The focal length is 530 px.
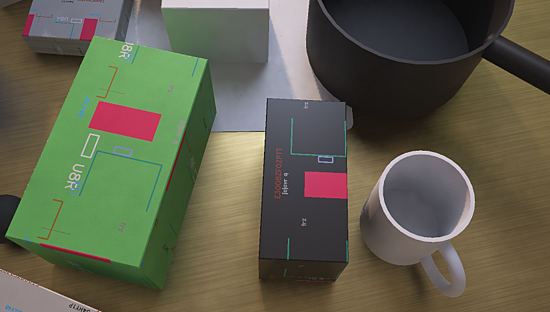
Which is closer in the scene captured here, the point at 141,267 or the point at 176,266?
the point at 141,267

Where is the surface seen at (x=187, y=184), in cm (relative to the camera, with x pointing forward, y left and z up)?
(43.2, 7.2, -2.3)

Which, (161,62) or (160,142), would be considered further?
(161,62)

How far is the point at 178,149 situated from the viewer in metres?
0.380

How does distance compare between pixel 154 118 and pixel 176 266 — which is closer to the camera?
pixel 154 118

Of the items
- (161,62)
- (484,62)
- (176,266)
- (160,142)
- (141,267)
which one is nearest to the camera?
(141,267)

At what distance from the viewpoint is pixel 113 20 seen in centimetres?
49.6

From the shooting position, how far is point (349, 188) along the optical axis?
1.531 ft

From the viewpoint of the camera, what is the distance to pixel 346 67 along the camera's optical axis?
0.447 metres

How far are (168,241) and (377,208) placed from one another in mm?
163

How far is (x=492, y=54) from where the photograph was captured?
0.419 metres

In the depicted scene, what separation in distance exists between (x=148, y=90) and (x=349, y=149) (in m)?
0.189

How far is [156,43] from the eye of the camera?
20.48 inches

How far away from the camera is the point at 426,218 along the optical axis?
0.454m

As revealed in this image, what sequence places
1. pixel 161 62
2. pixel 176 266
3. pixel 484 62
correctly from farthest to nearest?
pixel 484 62
pixel 176 266
pixel 161 62

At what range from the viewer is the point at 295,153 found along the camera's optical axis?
0.395 metres

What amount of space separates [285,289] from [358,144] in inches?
5.82

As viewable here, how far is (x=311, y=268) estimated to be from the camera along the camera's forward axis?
1.269 feet

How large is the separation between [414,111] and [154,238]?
26.2 cm

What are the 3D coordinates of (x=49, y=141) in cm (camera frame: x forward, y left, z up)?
(37.9, 16.3, 1.1)

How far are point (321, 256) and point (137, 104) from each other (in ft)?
0.574

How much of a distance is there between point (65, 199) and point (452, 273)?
0.276m

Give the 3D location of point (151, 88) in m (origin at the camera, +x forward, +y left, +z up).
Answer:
(0.398, 0.094, 0.051)
